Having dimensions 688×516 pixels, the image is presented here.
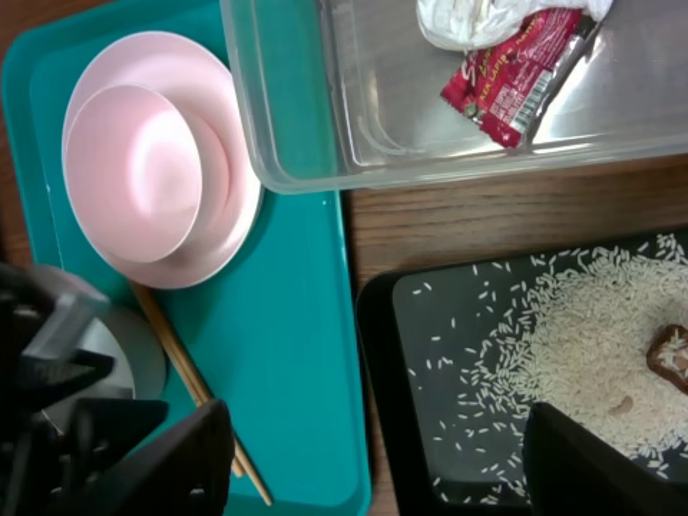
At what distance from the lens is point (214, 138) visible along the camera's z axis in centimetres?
33.0

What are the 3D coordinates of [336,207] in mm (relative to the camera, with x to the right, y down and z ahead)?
(-5, -34, 315)

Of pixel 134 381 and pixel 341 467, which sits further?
pixel 134 381

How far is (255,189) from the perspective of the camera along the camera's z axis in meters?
0.329

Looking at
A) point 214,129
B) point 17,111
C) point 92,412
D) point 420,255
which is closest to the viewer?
point 92,412

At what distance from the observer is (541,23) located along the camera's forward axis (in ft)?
0.736

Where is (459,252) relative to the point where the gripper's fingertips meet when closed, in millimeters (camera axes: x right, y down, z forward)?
(69, -38, 202)

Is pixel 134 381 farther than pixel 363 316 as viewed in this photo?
Yes

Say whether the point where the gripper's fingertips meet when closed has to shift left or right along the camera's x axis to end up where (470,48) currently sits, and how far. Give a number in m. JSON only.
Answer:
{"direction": "right", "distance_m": 0.060}

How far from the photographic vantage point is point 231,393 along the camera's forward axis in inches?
15.11

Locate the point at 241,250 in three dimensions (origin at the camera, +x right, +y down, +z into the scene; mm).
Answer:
(-77, -6, 359)

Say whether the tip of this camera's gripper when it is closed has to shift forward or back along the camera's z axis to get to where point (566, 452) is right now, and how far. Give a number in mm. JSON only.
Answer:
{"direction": "back", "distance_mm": 23}

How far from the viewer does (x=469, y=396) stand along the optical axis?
0.304 metres

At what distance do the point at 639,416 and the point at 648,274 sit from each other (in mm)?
85

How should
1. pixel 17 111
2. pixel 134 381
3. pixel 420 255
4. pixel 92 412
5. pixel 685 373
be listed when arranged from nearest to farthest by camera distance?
pixel 685 373 → pixel 92 412 → pixel 420 255 → pixel 134 381 → pixel 17 111

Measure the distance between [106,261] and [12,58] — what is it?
0.628 feet

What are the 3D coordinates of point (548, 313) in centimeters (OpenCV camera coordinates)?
(12.5, 3.4, 27.6)

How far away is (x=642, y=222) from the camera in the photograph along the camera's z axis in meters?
0.252

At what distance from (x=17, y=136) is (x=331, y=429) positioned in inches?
14.41

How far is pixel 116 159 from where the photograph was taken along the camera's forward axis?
0.382m

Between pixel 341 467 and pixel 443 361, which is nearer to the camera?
pixel 443 361

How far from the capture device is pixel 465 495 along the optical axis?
1.041ft

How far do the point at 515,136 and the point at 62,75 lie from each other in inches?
14.75

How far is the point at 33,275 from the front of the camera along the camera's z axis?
25.0cm

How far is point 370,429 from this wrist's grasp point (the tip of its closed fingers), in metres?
0.260

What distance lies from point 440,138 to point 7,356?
26.4cm

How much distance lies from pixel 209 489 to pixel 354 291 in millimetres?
245
